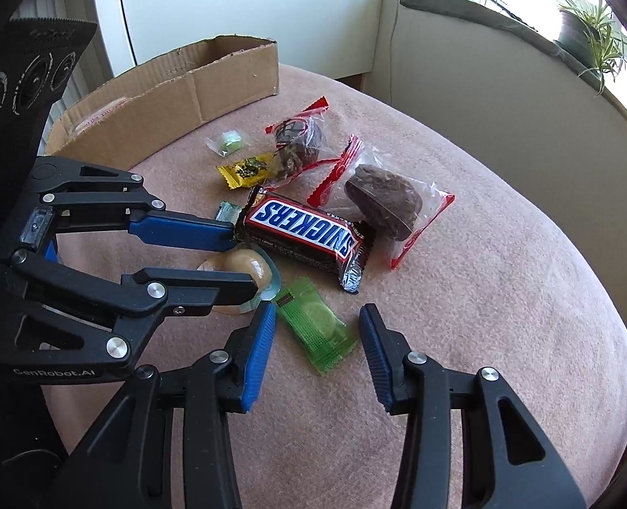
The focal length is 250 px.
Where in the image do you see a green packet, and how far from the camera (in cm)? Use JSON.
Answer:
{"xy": [313, 331], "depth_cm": 11.9}

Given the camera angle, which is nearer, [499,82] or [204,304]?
[204,304]

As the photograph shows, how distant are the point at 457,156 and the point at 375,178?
0.132 metres

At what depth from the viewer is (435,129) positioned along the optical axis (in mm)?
567

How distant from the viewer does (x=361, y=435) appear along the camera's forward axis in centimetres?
9.5

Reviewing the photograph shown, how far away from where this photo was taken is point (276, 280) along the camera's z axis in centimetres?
13.3

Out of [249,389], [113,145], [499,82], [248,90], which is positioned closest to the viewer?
[249,389]

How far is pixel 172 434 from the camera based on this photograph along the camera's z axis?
8.9 cm

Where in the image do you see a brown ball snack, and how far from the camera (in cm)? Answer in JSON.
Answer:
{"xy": [249, 263], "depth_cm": 12.5}

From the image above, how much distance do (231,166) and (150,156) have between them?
10.3 centimetres

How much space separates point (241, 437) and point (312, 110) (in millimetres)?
211

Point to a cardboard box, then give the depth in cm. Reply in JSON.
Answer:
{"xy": [168, 96], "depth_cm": 15.7}

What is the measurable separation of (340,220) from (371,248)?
0.026 m

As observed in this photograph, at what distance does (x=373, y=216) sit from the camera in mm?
136

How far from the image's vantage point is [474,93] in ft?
1.373

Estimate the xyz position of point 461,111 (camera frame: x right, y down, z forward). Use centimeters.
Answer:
(36.9, -35.0, 47.7)

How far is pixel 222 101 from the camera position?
0.203 meters

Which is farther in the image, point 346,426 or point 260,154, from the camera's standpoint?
point 260,154

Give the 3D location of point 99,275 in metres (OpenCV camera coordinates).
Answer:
(-0.144, 0.016, 0.126)

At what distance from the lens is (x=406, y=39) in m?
0.446
